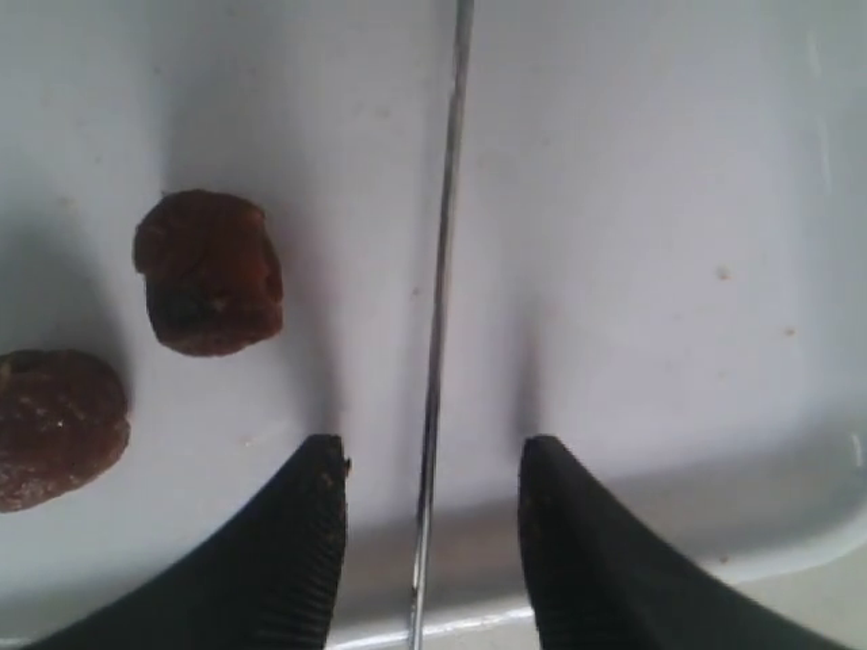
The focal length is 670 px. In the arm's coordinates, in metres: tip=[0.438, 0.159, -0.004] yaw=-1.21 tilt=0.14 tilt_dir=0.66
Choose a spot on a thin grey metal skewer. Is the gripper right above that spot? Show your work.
Thin grey metal skewer: at (447, 274)
Going straight down, the gripper lands at: (430, 456)
Offset right in the image ~ 0.002 m
Offset up in the image ~ 0.036 m
Image right, in the arm's axes = (cos(yaw), sin(yaw)) = (cos(-1.21), sin(-1.21)) = (0.353, -0.936)
Image up, in the arm's axes = (-sin(yaw), cos(yaw)) = (0.936, 0.353)
Move = offset right * image right + offset up * image up = 0.002 * (0.353, -0.936) + 0.036 * (0.936, 0.353) = (0.034, 0.011) m
New position = tip + move = (0.438, 0.159) + (0.034, 0.011) = (0.472, 0.170) m
Length of the move = sqrt(0.034**2 + 0.011**2) = 0.036 m
Lined up (within 0.02 m)? 0.036 >= 0.02, so no
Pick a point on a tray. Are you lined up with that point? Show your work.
Tray: at (660, 270)
Going straight down, the gripper lands at: (430, 456)
Offset right in the image ~ 0.041 m
Offset up in the image ~ 0.037 m
Image right, in the arm's axes = (cos(yaw), sin(yaw)) = (cos(-1.21), sin(-1.21)) = (0.353, -0.936)
Image up, in the arm's axes = (-sin(yaw), cos(yaw)) = (0.936, 0.353)
Move = offset right * image right + offset up * image up = 0.041 * (0.353, -0.936) + 0.037 * (0.936, 0.353) = (0.049, -0.025) m
New position = tip + move = (0.438, 0.159) + (0.049, -0.025) = (0.487, 0.134) m
Length of the move = sqrt(0.049**2 + (-0.025)**2) = 0.055 m
Lined up (within 0.02 m)? 0.055 >= 0.02, so no
